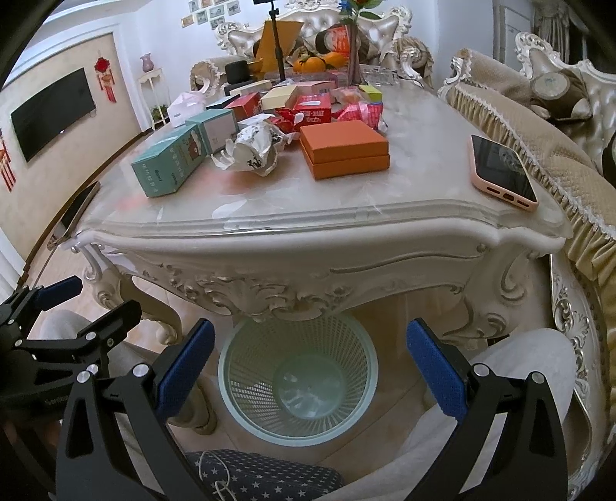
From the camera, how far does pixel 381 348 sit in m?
0.55

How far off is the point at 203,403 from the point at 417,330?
1.891 ft

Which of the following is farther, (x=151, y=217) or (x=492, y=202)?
(x=151, y=217)

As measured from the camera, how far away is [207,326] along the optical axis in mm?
99

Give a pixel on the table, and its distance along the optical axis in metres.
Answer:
[308,247], 0.168 metres

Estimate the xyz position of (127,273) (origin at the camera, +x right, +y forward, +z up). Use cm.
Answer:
(-34.7, 34.3, -3.7)

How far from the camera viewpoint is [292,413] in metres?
0.46

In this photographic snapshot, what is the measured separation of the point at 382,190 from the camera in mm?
178

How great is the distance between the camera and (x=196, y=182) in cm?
22.3

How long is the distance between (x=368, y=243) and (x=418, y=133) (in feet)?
0.67

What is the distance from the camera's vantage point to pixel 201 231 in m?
0.18

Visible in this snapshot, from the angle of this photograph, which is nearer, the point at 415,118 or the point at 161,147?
the point at 161,147

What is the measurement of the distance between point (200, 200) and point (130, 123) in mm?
3833

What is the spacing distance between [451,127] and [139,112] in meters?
3.92

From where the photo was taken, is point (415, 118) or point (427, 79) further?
point (427, 79)

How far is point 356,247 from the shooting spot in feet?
0.55

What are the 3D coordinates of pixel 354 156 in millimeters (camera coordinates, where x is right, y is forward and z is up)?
(35, 182, 80)

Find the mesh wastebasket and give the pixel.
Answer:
[296,380]

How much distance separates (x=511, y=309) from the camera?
0.23m
